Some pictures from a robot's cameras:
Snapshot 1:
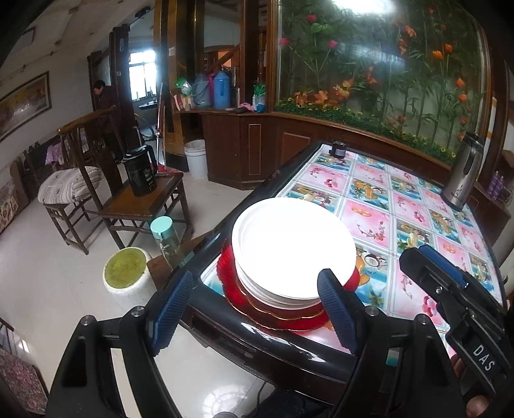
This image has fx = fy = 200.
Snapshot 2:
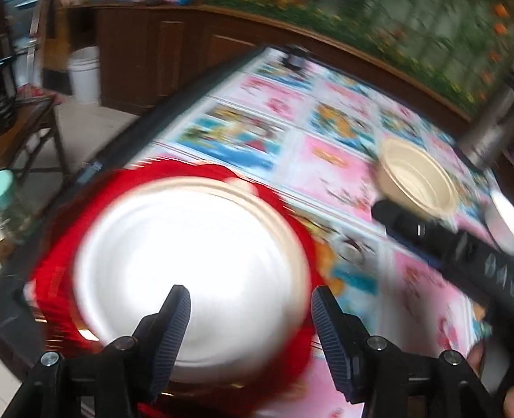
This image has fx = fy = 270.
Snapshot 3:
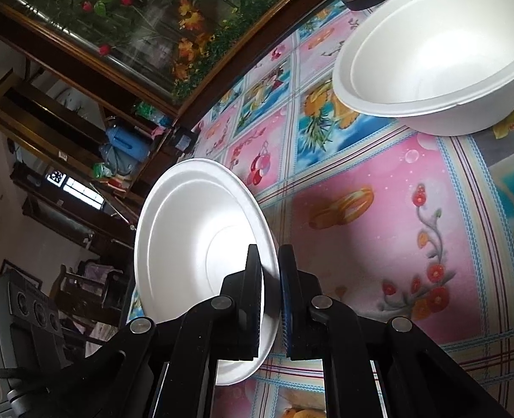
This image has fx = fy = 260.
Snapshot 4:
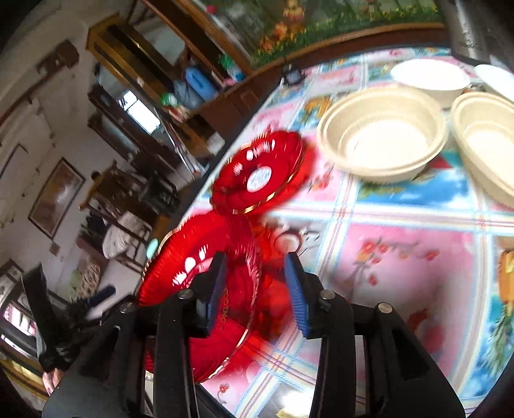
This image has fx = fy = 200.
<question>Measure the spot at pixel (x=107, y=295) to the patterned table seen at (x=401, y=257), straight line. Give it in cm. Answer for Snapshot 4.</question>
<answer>36.6 centimeters</answer>
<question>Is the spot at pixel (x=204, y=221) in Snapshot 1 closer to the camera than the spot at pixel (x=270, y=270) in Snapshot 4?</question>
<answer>no</answer>
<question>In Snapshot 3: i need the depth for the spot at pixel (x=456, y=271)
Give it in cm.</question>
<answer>9.4 centimeters</answer>
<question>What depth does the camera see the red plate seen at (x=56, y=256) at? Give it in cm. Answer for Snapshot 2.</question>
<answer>14.6 centimeters</answer>
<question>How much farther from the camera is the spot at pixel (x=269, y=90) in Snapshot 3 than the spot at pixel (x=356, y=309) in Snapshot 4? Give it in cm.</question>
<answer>31.3 centimeters</answer>
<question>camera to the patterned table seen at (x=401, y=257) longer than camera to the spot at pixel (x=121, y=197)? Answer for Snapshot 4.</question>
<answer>no</answer>
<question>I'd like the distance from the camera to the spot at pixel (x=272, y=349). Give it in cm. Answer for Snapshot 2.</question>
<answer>14.4 centimeters</answer>
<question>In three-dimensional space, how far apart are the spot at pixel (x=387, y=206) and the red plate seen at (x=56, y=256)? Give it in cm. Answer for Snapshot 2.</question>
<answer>22.1 centimeters</answer>
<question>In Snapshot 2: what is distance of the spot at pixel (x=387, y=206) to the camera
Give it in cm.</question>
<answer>15.6 centimeters</answer>
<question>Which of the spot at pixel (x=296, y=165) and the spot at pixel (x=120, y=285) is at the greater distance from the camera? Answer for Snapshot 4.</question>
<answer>the spot at pixel (x=120, y=285)</answer>
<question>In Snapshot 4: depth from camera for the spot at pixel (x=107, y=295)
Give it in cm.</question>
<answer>22.0 centimeters</answer>
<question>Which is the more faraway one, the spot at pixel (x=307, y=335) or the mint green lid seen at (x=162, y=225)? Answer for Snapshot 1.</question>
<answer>the mint green lid seen at (x=162, y=225)</answer>
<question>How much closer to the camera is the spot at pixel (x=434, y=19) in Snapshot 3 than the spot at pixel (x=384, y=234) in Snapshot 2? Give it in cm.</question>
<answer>17.7 centimeters</answer>
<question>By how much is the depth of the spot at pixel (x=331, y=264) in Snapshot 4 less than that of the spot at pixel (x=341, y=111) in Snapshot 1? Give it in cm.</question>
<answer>108.2 centimeters</answer>
